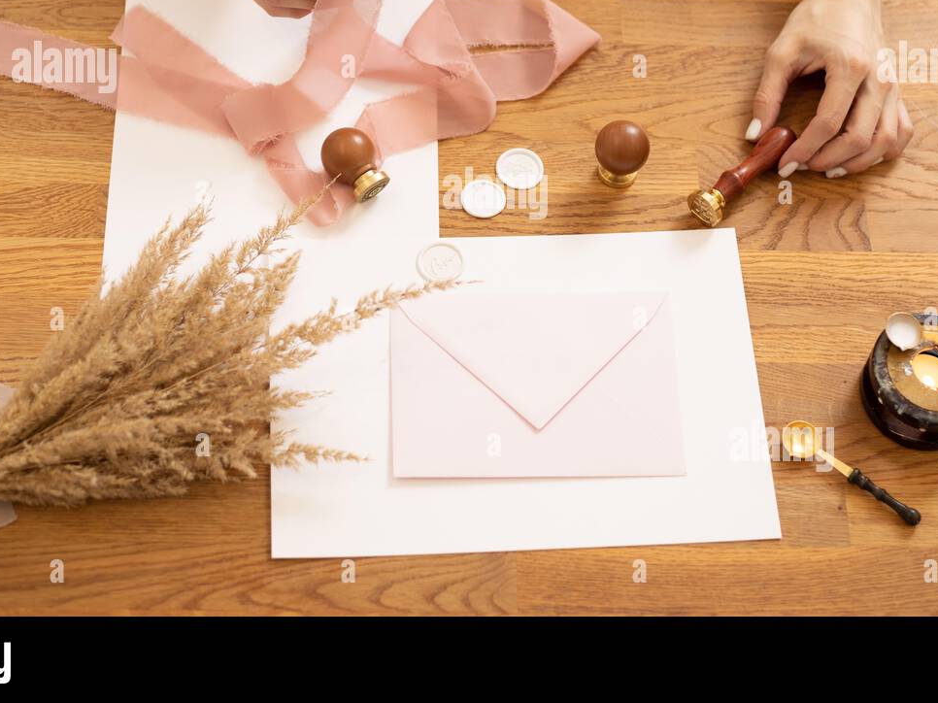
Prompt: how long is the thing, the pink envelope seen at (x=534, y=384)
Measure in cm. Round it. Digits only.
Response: 17

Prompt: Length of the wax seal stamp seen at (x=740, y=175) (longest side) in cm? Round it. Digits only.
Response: 8

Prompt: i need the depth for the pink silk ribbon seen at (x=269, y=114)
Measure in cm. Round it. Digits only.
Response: 84

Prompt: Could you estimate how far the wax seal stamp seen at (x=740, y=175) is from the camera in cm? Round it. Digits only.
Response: 83

